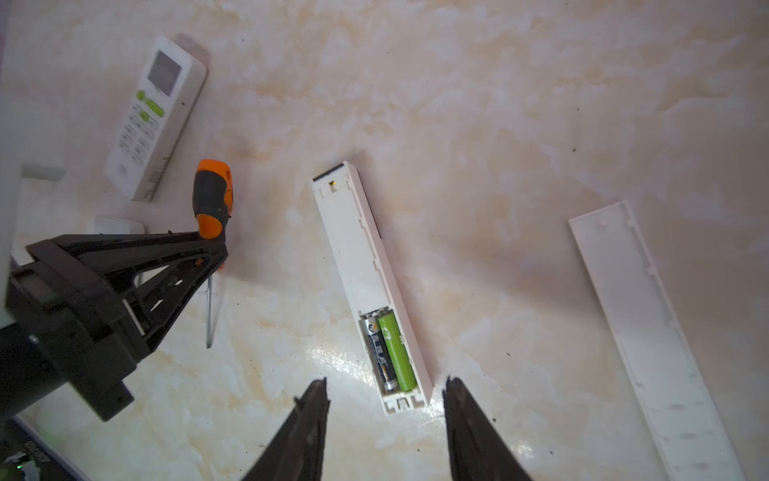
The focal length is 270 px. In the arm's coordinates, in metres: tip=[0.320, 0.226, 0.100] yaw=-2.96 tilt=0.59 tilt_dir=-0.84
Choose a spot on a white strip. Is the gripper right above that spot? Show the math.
White strip: pixel (671, 391)
Going straight down, the gripper lands at: (424, 325)
Gap right in the image ≈ 0.128 m
Gap up in the image ≈ -0.021 m
Image right, in the arm's axes = (cos(yaw), sin(yaw)) = (cos(-2.96), sin(-2.96)) = (-0.984, -0.181)
Image up, in the arm's axes = (-sin(yaw), cos(yaw)) = (0.181, -0.984)
Move = gap right × image right + gap up × image up = 0.128 × (-0.984, -0.181) + (-0.021) × (0.181, -0.984) = (-0.130, -0.003) m
Goal = tip + move = (0.320, 0.226) + (-0.130, -0.003) = (0.190, 0.223) m
Length of the move = √((-0.130)² + (-0.003)²) = 0.130 m
Lined up (within 0.02 m)? 0.130 ≥ 0.02, so no
